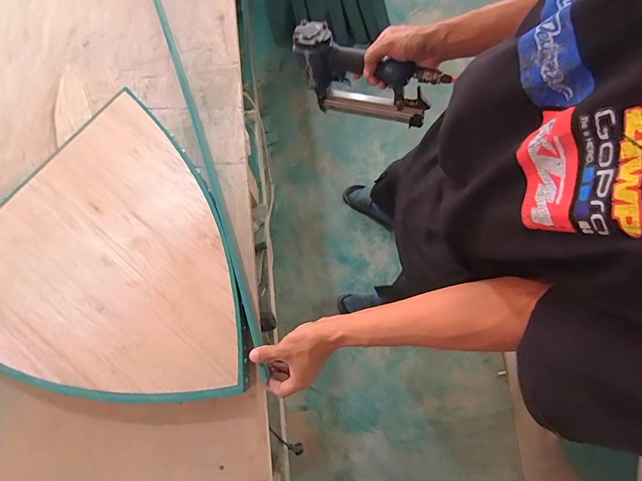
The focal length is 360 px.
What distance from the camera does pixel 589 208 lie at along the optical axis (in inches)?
8.97

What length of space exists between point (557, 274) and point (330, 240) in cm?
120.1

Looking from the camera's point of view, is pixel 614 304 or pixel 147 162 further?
pixel 147 162

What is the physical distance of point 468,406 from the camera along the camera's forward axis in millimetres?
1329

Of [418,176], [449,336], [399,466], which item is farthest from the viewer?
[399,466]

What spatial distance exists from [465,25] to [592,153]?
1.172 feet

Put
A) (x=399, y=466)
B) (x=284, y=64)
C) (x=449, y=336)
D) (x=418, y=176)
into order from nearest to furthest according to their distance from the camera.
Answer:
(x=449, y=336) → (x=418, y=176) → (x=399, y=466) → (x=284, y=64)

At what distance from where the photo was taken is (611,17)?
0.217 meters

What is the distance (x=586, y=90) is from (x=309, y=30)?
1.487 feet

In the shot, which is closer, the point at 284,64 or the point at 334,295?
the point at 334,295

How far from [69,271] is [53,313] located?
0.212 ft

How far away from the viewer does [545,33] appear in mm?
259

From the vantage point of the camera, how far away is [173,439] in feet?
1.806

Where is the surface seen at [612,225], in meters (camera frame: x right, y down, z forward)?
(0.176, -0.009, 0.217)

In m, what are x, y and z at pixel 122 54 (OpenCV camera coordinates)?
(-0.389, -0.365, 0.701)

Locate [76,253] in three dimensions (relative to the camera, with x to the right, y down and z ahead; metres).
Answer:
(-0.385, 0.020, 0.565)

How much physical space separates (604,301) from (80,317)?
0.640 metres

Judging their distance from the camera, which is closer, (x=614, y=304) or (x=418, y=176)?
(x=614, y=304)

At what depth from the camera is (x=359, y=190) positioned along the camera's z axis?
144.5 cm

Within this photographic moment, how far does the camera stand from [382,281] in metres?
1.435

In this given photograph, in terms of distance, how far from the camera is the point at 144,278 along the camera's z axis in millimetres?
560

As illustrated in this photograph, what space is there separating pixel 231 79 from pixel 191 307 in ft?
1.438

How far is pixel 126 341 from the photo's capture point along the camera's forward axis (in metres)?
0.544
